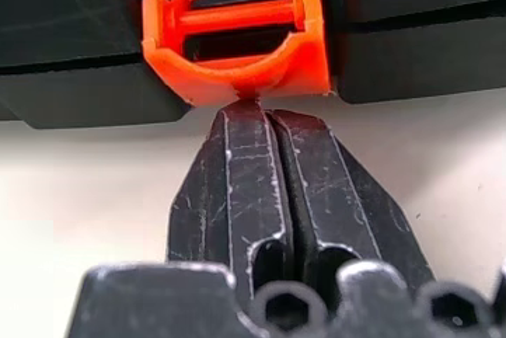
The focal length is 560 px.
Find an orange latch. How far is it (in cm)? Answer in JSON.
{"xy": [243, 38], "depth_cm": 8.6}
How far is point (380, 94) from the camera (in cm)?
11.2
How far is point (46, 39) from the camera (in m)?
0.094
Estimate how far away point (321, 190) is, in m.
0.068
